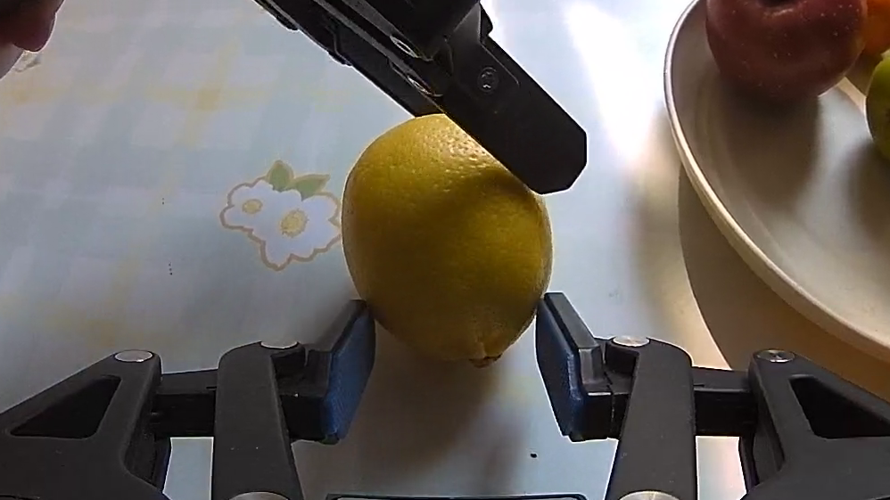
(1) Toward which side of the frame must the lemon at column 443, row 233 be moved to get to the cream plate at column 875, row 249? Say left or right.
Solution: right
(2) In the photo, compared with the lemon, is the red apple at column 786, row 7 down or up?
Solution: up
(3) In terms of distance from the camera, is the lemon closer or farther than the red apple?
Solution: closer
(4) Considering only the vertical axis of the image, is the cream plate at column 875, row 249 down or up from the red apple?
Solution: down
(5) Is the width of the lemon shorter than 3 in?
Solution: yes
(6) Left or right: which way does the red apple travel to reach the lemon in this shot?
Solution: left
